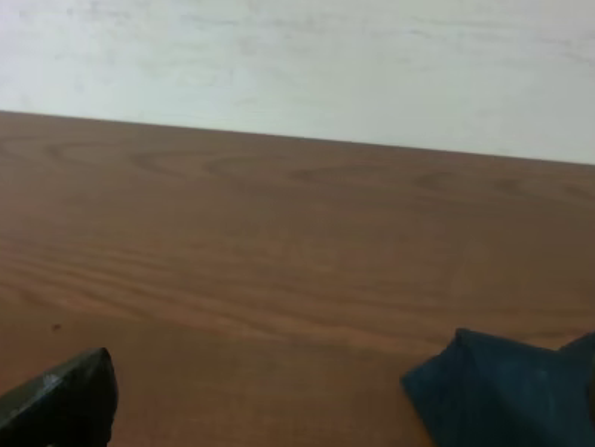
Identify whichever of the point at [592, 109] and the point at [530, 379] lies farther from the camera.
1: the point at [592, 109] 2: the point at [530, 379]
1: the point at [592, 109]
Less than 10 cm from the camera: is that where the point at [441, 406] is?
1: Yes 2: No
2: No
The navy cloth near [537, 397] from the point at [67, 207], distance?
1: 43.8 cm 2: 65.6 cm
1: 43.8 cm
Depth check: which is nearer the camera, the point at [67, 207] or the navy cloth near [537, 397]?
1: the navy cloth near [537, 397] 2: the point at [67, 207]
1: the navy cloth near [537, 397]
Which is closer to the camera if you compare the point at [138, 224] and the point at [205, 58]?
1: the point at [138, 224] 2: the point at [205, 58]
1: the point at [138, 224]
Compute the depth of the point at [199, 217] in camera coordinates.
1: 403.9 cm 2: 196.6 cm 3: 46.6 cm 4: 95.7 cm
3: 46.6 cm
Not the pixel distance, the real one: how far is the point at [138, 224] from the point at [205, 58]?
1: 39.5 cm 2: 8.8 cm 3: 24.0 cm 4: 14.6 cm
3: 24.0 cm
